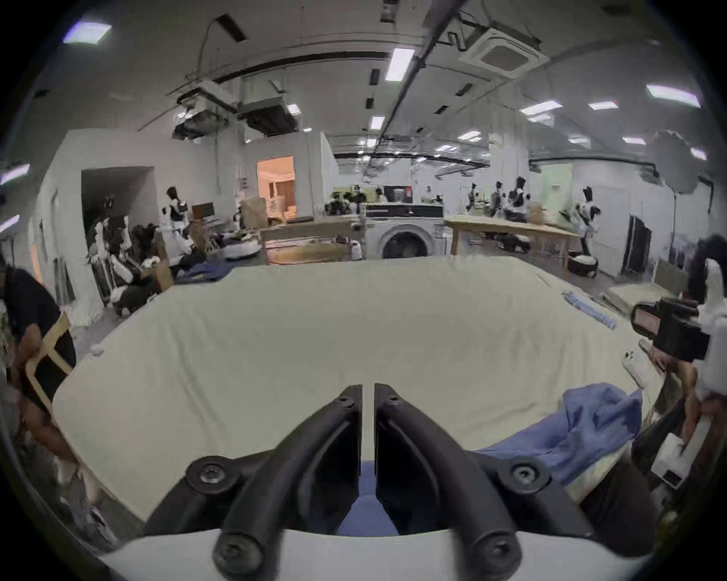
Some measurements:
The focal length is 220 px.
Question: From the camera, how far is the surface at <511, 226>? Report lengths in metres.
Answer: roughly 1.460 metres

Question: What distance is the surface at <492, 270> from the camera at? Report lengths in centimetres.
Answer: roughly 90.6 centimetres

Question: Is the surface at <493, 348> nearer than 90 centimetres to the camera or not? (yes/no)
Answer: yes

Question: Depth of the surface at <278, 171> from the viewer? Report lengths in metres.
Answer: roughly 5.460 metres

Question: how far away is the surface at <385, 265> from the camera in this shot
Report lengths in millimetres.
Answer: roughly 1011 millimetres

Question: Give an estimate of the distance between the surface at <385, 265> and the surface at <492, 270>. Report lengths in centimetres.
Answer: roughly 52.0 centimetres

